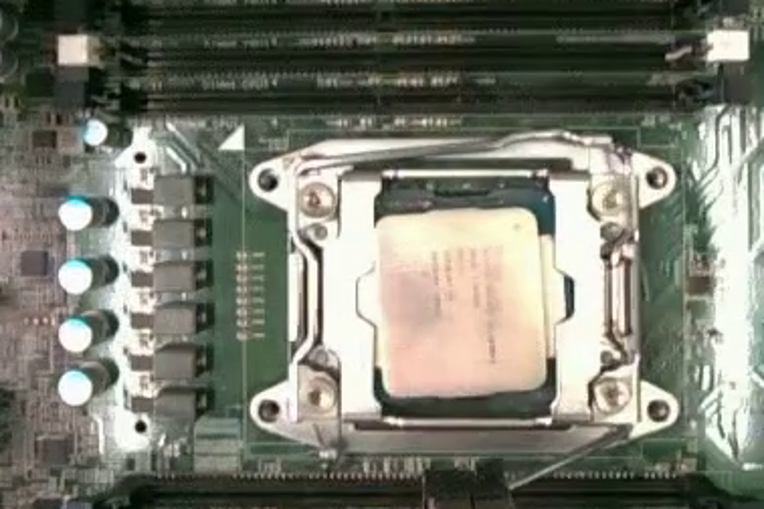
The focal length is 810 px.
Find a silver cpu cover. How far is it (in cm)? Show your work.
Position in the image: (447, 310)
Endpoints: (290, 292), (637, 292)
Span in the image = 637 − 290 = 347 px
Physical span ≈ 8.2 cm
Depth = focal length × physical span ÷ span in the image = 810 × 8.2 ÷ 347 = 19.1 cm
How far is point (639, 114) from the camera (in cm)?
19.5
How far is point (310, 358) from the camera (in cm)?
19.2
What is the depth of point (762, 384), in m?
0.193
